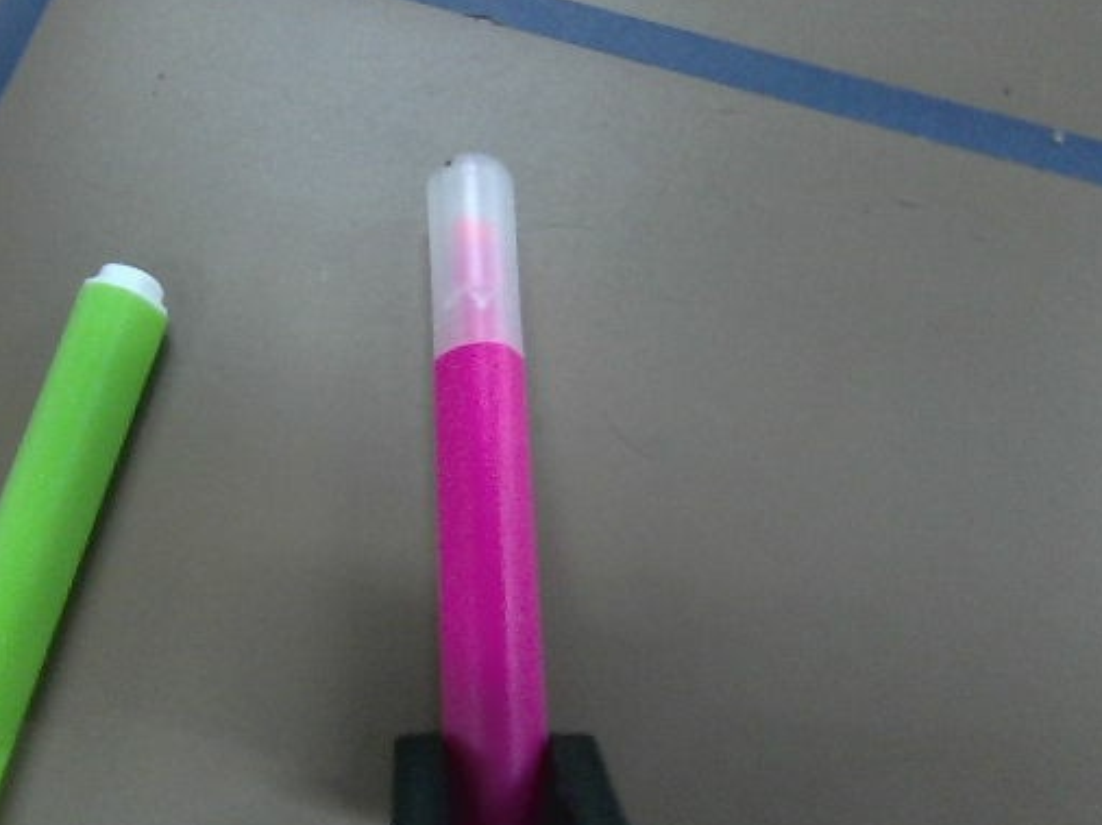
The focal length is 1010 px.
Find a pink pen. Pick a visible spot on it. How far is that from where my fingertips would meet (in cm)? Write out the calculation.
Where the fingertips would meet: pixel (494, 804), depth ≈ 16.0 cm
Pink pen: pixel (491, 612), depth ≈ 15.2 cm
Ahead = object depth - fingertip depth = 15.2 - 16.0 = -0.8 cm
Right of the fingertips ≈ -0.1 cm
Down from the fingertips ≈ -3.2 cm
Distance = √(ahead² + right² + down²) = √((-0.8)² + (-0.1)² + (-3.2)²) = 3.3 cm
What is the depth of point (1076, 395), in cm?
18.2
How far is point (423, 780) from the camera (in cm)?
14.3
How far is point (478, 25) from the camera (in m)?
0.205
